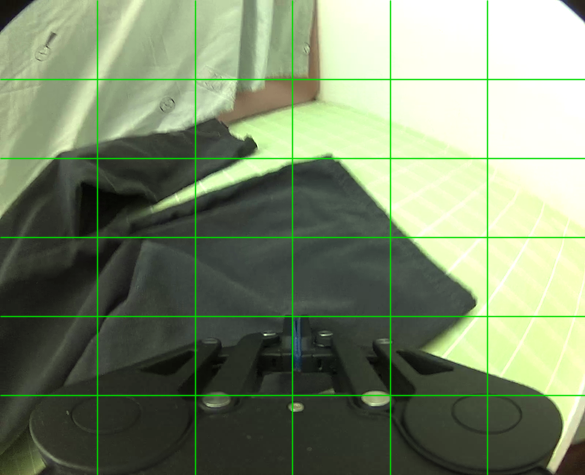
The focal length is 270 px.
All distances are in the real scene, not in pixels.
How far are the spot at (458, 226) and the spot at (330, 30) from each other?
About 523 millimeters.
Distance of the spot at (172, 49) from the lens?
About 370 millimeters.
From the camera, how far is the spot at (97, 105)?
About 348 millimeters.
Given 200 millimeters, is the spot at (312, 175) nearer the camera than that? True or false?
False.
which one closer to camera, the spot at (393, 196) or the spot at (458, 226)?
The spot at (458, 226).
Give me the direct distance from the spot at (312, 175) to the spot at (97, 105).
About 435 millimeters.
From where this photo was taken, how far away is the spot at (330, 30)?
About 457 millimeters.
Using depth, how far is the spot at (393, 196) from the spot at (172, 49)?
About 483 millimeters.
